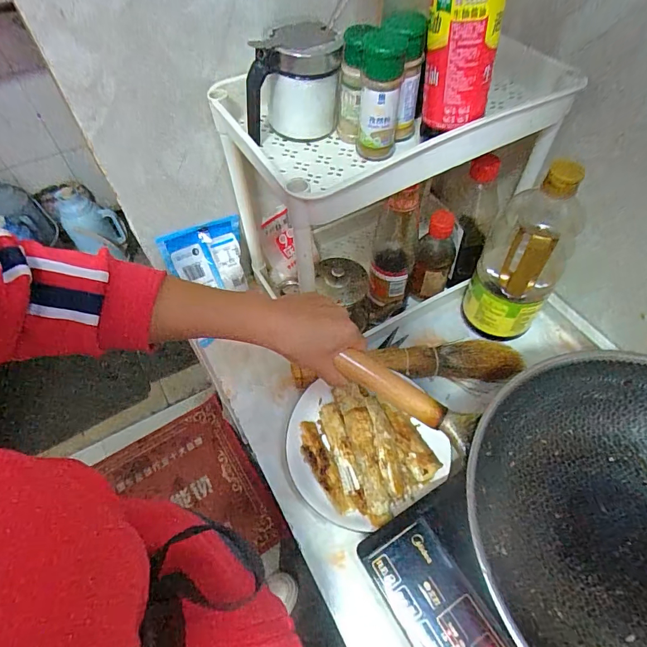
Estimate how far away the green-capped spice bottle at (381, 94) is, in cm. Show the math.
Edge pixels: (386, 29), (370, 160)
Actual size: about 12.8 cm
Size in pixels = sqrt((386 - 370)^2 + (160 - 29)^2) = 132 px
Focal length: about 410 px
Distance = focal length * actual size / size in pixels = 410 * 12.8 / 132 = 39.8 cm
